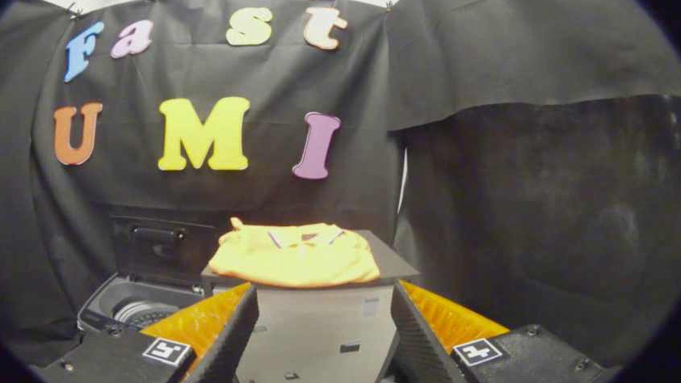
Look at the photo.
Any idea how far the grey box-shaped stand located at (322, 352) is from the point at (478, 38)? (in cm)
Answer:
94.4 cm
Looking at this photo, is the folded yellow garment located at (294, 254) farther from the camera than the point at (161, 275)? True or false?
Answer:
false
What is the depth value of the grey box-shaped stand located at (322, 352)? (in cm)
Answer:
43.5 cm
